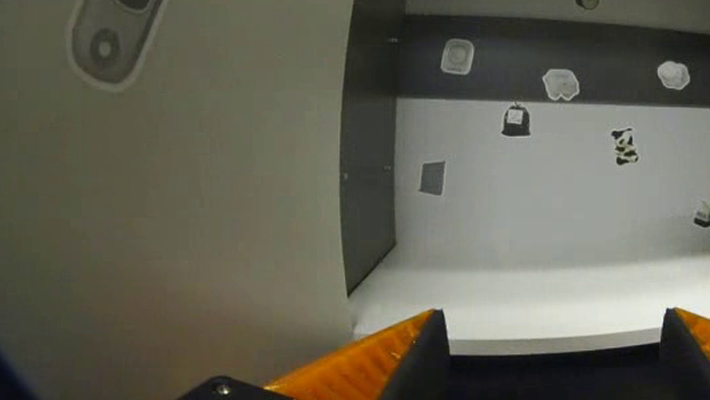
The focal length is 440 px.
Comparing how far point 538,38 and point 278,367 are from the camera, the farther is point 538,38.
From the lens, point 441,55 is about 0.48 meters away.
The z-distance from the camera to point 367,388 is 0.12 meters.
The straight-line distance between point 441,55 and point 367,388 is 0.46 meters.
Between point 436,225 and point 379,335, the more distant from the lens is point 436,225.
Judging by eye, point 506,396 is 0.42 meters from the camera.
Going straight from point 436,225 to point 538,38 covers 0.29 meters.
As the crow flies, point 506,396 to point 379,335 is 0.37 meters.
